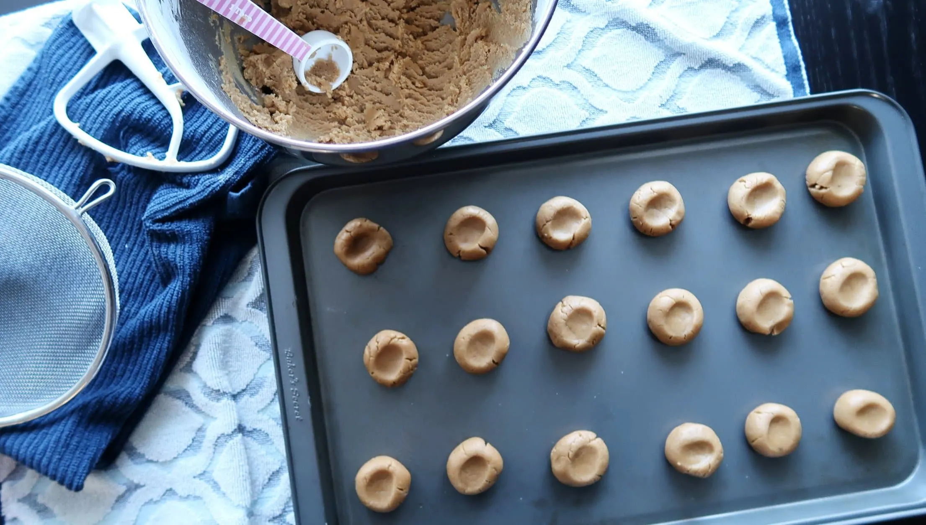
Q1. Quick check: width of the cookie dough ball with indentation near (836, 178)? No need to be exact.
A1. 4 centimeters

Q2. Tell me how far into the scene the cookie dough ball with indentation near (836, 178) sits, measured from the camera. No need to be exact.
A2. 54 centimeters

